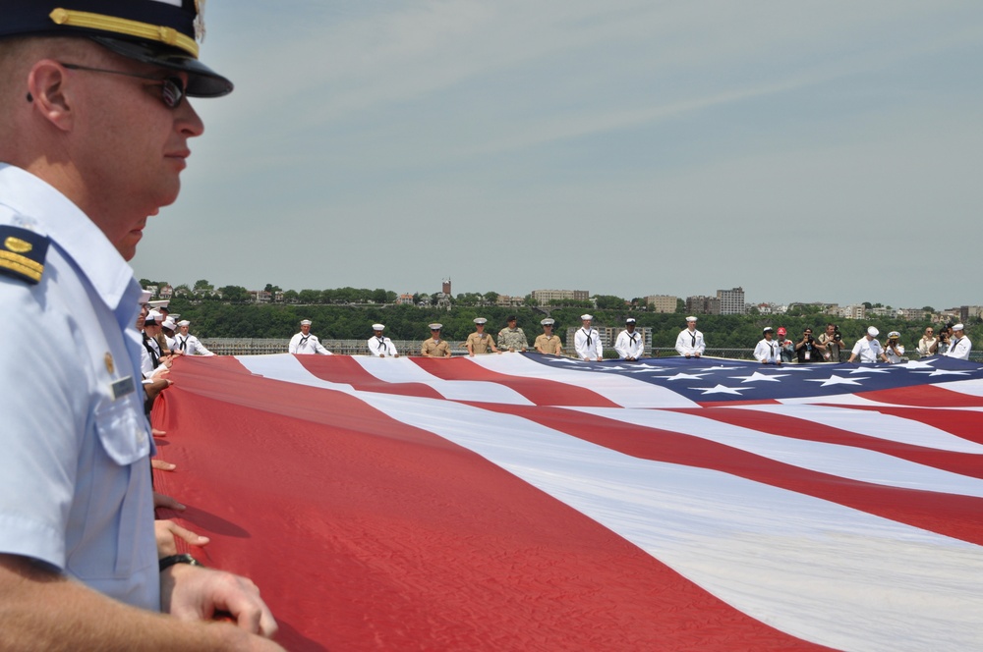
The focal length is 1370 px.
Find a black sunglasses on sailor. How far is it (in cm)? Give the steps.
Location: (165, 83)
Opposite edges: (59, 61), (186, 93)
Size in the image = sqrt((186 - 59)^2 + (93 - 61)^2) = 131 px
Actual size: about 11.5 cm
Depth = focal length * actual size / size in the image = 1370 * 11.5 / 131 = 120.3 cm
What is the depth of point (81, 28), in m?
1.127
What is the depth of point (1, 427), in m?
0.967
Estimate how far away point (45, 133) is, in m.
1.125
